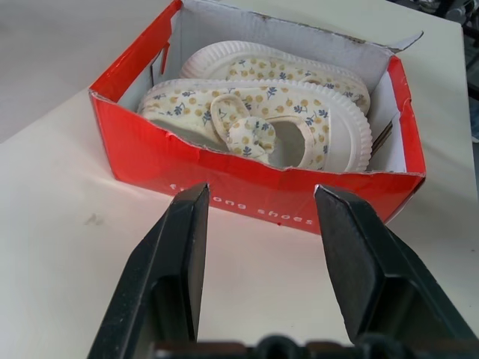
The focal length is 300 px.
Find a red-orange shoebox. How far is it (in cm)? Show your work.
Position in the image: (148, 157)
Edges: (99, 77), (423, 155)
Span in pixels = √((423 - 99)² + (155 - 77)²) = 333 px
Physical span ≈ 20.1 cm
Depth = focal length × physical span / span in pixels = 300 × 20.1 / 333 = 18.1 cm
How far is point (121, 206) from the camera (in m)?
0.210
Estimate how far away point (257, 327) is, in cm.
15.9
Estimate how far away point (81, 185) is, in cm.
21.5
